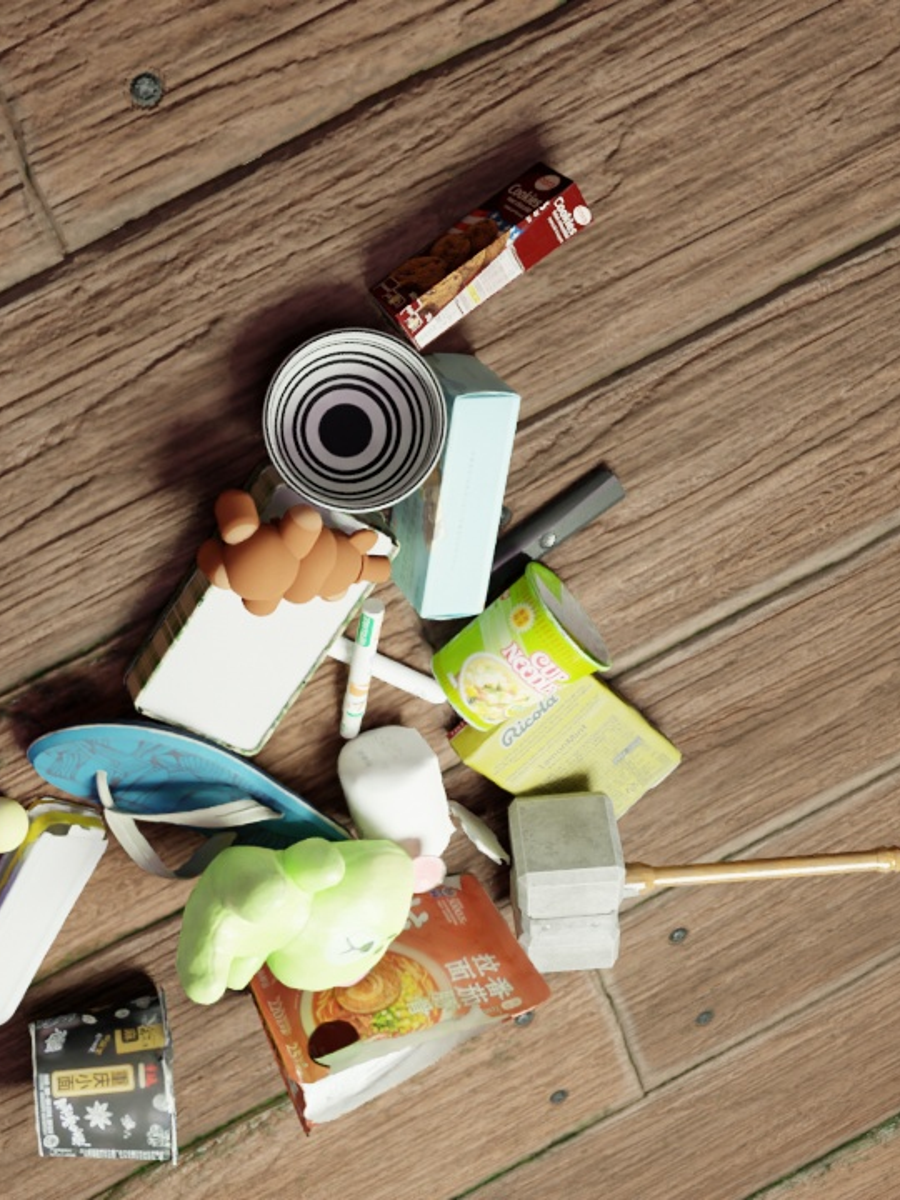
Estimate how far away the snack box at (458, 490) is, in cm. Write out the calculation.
Opposite edges: (478, 359), (423, 619)
True size across the view ~ 18.7 cm
Size in the image = sqrt((478 - 423)**2 + (619 - 359)**2) = 266 px
Focal length ~ 1530 px
Depth = focal length * true size / size in the image = 1530 * 18.7 / 266 = 107.6 cm
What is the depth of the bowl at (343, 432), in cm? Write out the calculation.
Opposite edges: (261, 420), (447, 420)
True size across the view ~ 12.5 cm
Size in the image = 447 - 261 = 186 px
Depth = focal length * true size / size in the image = 1530 * 12.5 / 186 = 102.8 cm
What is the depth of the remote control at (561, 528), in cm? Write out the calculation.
Opposite edges: (488, 586), (621, 482)
True size across the view ~ 12.8 cm
Size in the image = sqrt((621 - 488)**2 + (586 - 482)**2) = 169 px
Depth = focal length * true size / size in the image = 1530 * 12.8 / 169 = 115.9 cm
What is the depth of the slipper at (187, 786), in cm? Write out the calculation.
Opposite edges: (27, 752), (349, 836)
True size across the view ~ 25.0 cm
Size in the image = sqrt((349 - 27)**2 + (836 - 752)**2) = 333 px
Depth = focal length * true size / size in the image = 1530 * 25.0 / 333 = 114.9 cm
